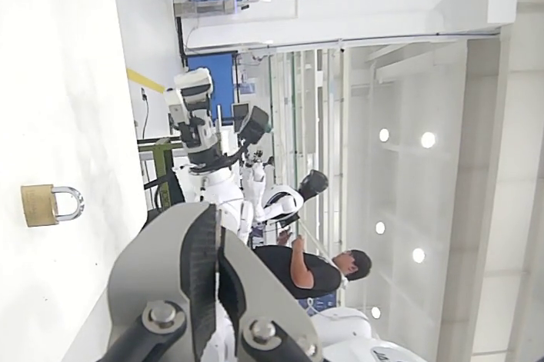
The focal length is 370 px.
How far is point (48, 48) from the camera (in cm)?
46.7
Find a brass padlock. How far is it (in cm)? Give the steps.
Position in the image: (38, 198)
Opposite edges: (51, 185), (55, 224)
Apparent span = sqrt((55 - 51)**2 + (224 - 185)**2) = 39 px
Actual span ~ 4.3 cm
Distance = focal length * actual span / apparent span = 370 * 4.3 / 39 = 40.8 cm
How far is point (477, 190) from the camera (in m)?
3.850
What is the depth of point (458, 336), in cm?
430.7
